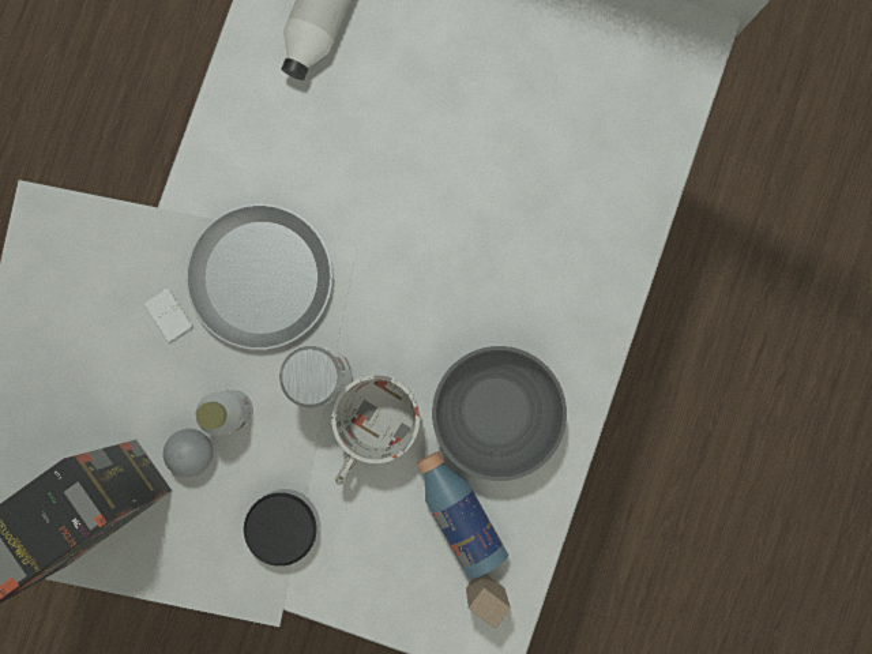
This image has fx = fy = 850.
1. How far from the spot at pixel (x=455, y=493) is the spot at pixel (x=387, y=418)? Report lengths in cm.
12.5
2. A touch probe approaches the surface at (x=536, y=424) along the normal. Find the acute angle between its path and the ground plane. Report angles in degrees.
48
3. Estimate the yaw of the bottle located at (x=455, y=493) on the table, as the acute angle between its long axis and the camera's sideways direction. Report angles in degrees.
61
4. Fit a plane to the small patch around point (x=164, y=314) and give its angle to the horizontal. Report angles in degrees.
0
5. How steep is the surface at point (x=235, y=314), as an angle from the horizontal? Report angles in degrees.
0
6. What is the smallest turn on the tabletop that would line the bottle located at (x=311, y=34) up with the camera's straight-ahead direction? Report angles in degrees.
24
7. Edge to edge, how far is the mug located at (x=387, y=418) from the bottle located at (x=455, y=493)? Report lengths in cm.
2.4
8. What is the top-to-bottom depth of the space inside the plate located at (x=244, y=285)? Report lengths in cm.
1.4
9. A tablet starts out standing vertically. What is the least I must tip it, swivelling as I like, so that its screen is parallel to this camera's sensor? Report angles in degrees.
88
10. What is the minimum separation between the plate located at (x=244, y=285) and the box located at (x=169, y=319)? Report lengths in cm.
1.8
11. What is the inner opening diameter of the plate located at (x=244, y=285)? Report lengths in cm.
16.9
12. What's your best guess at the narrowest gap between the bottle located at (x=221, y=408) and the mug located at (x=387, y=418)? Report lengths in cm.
10.5
